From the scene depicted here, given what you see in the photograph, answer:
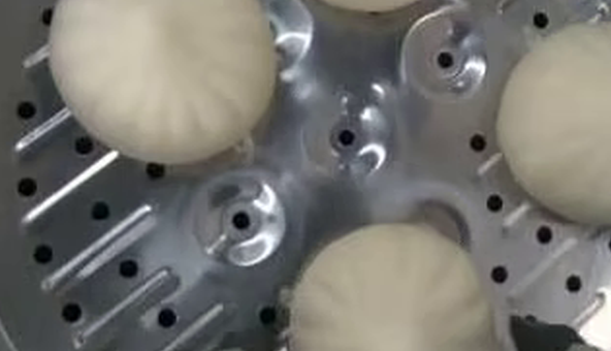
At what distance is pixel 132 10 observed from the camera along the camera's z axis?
7.98 inches

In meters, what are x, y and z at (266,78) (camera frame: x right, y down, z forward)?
(-0.013, -0.033, 0.223)

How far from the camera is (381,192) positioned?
0.805ft

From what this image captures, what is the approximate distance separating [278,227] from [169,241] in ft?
0.134

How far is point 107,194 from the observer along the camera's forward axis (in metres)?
0.246

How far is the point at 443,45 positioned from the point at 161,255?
0.135m

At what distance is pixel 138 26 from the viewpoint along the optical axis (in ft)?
0.663

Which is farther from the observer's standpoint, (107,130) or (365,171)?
(365,171)

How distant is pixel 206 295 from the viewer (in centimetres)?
24.4

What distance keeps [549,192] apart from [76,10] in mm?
169

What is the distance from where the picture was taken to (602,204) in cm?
21.4

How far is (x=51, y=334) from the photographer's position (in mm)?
238

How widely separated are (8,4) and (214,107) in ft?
0.315

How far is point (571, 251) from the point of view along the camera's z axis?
9.78 inches

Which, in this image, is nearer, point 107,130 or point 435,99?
point 107,130

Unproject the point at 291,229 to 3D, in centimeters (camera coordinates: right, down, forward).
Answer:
(-0.4, 2.1, 24.4)
